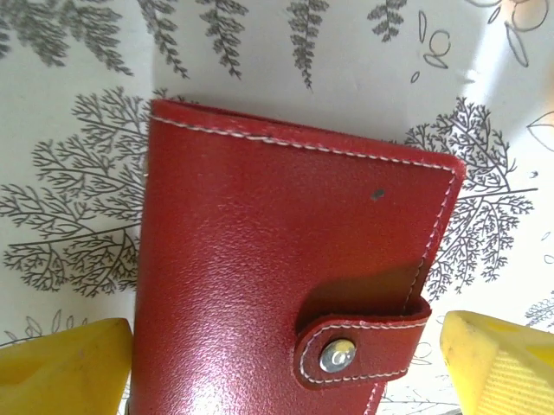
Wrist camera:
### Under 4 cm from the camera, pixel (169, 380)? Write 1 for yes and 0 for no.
0

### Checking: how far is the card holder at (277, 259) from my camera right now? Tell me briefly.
Maybe 7.8 cm.

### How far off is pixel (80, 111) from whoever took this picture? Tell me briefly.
Close to 8.0 cm.

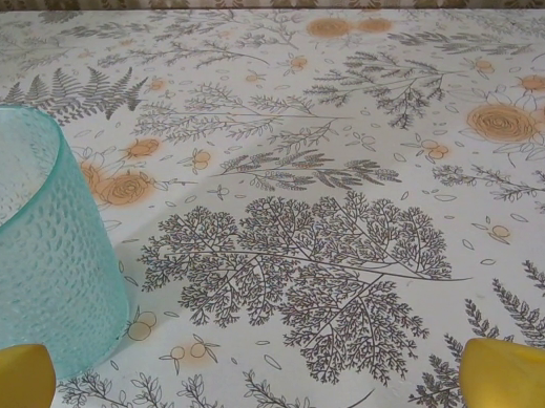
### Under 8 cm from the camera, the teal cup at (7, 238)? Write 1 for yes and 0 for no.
0

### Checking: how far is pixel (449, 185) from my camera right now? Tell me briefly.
Maybe 23.5 cm.

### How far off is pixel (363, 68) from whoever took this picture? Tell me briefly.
Close to 32.5 cm.

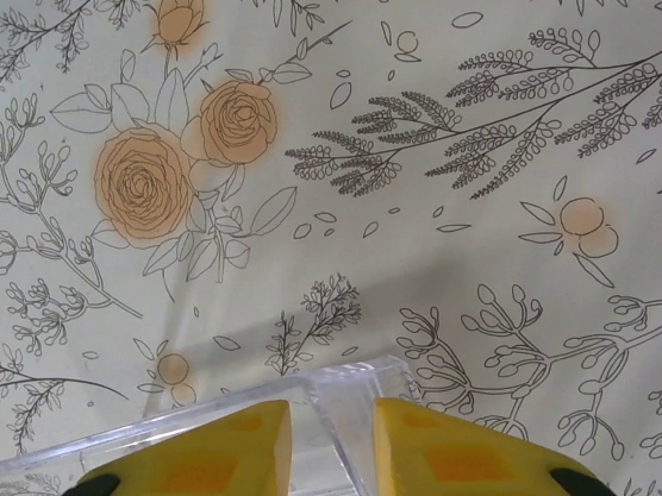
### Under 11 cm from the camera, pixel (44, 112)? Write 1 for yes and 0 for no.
0

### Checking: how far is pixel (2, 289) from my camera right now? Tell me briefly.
Maybe 18.0 cm.

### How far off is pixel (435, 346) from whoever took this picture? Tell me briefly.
Close to 13.9 cm.

